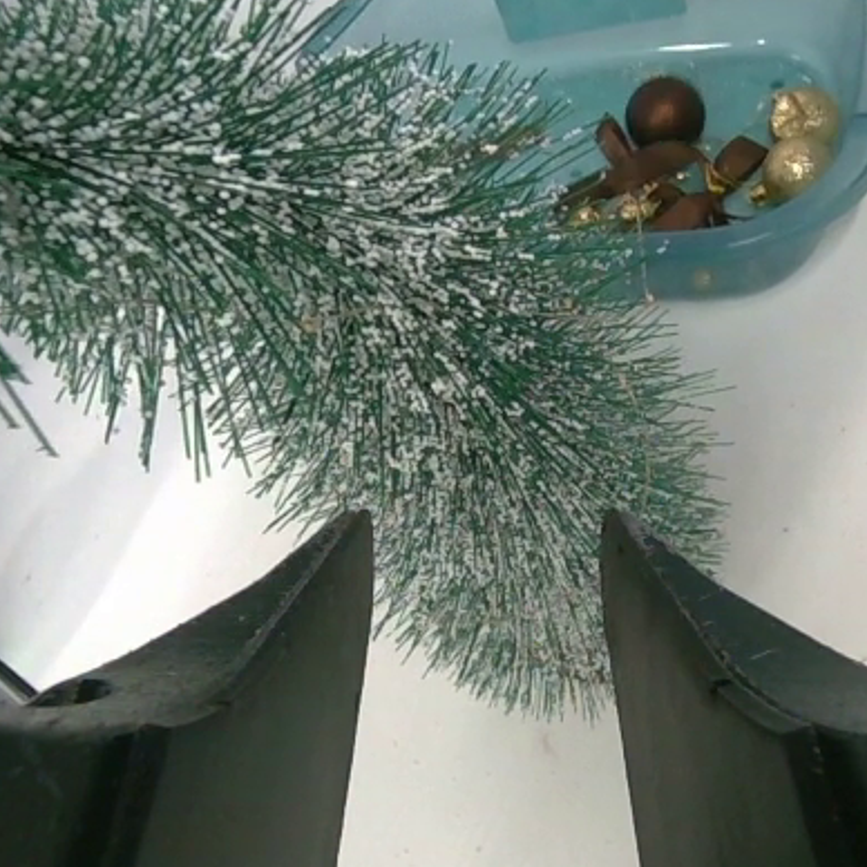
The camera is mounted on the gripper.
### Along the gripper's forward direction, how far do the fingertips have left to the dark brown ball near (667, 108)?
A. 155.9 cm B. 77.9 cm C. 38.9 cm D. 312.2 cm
C.

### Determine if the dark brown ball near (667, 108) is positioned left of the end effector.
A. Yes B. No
B.

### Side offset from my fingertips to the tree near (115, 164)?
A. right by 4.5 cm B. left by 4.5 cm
B.

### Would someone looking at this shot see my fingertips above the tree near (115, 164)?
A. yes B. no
B.

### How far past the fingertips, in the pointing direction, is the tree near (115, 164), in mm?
12 mm

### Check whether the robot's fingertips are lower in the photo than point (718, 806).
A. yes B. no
B.

